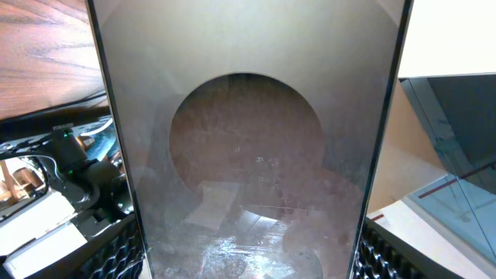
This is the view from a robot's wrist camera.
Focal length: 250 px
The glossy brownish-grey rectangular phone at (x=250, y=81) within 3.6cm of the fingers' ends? no
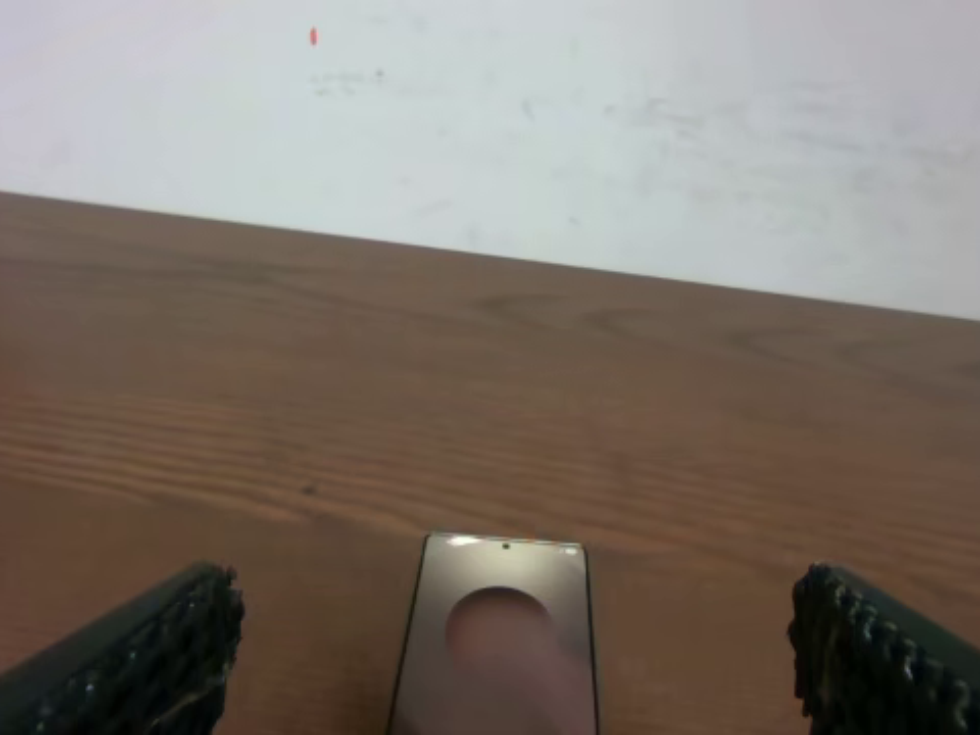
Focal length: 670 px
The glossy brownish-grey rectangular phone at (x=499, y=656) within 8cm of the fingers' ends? no
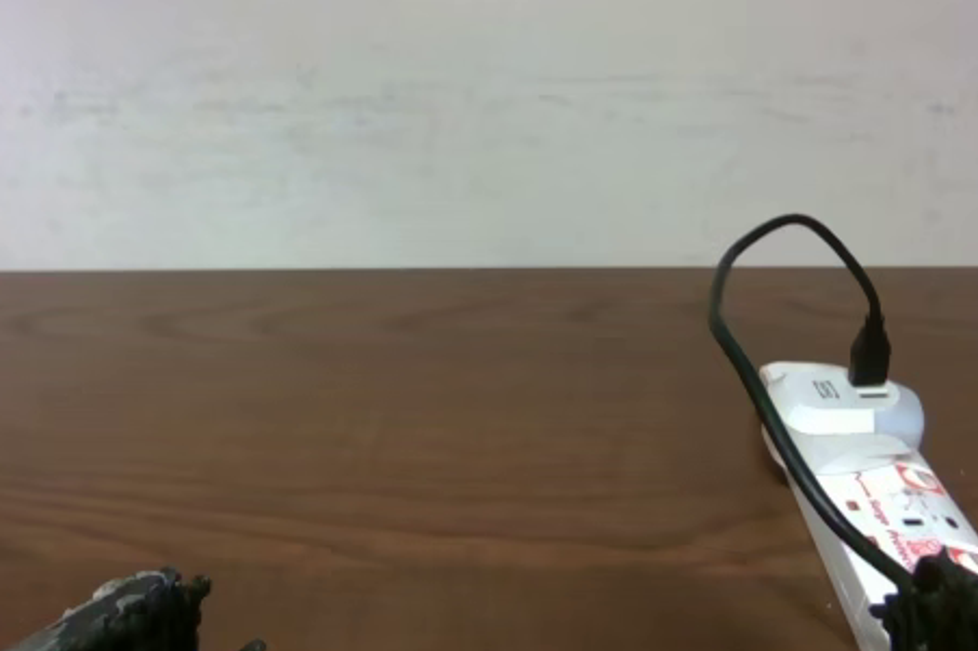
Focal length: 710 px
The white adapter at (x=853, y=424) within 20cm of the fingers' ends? no
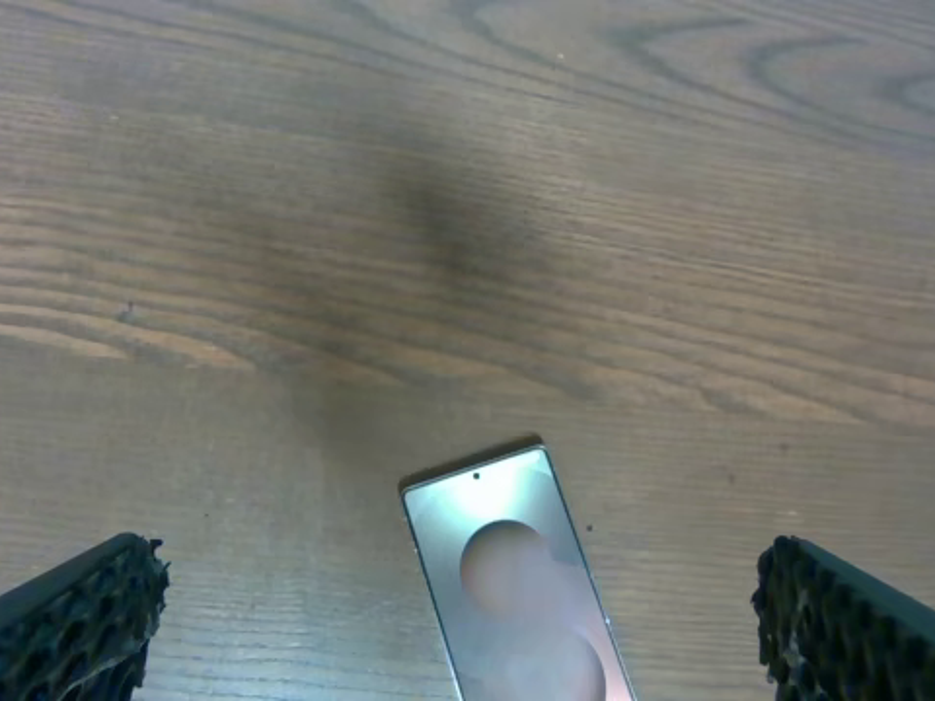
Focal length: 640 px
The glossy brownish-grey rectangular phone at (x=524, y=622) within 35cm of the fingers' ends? yes
